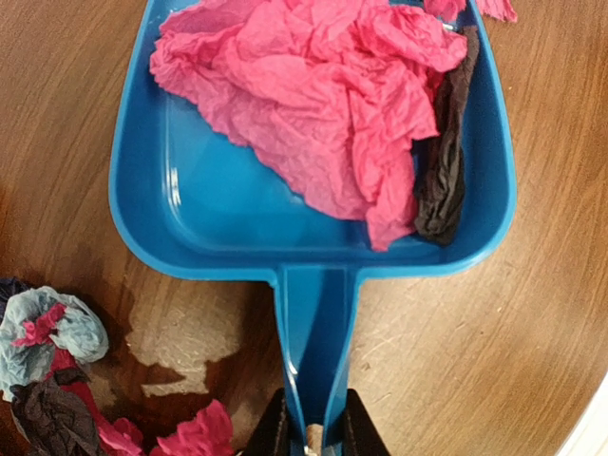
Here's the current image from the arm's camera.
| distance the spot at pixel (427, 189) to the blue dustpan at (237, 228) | 59 millimetres. |
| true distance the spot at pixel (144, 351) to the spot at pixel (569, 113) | 213 millimetres. |
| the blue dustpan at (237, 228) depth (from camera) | 98 millimetres. |
